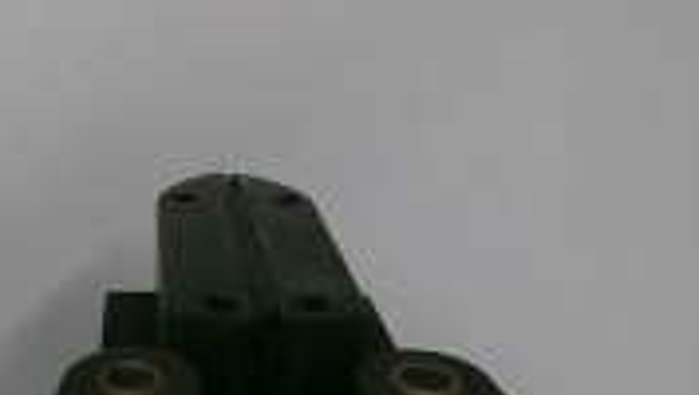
Estimate the distance between the camera and the spot at pixel (53, 207).

12.5cm

Camera distance of the spot at pixel (242, 88)?

14.3cm

depth of the spot at pixel (653, 345)

13.6cm

Work out how far the spot at pixel (464, 219) is from the camera's viewpoint.

14.0cm

Tell me the distance from the viewpoint to the spot at pixel (310, 69).

14.8cm

Report the depth value at the spot at pixel (479, 84).

15.4cm

Along the viewing direction, how far away is the spot at pixel (238, 21)?

15.0cm

